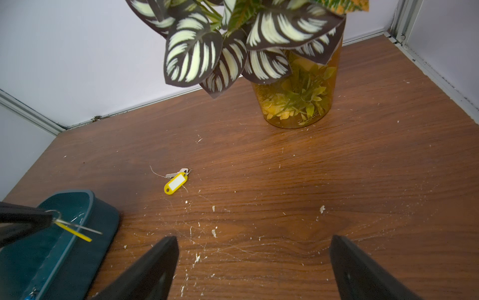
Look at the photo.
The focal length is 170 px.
Current distance from fingertips to the storage box located at (x=101, y=220)?
1. 2020 millimetres
2. 311 millimetres
3. 580 millimetres
4. 1082 millimetres
Answer:
2.
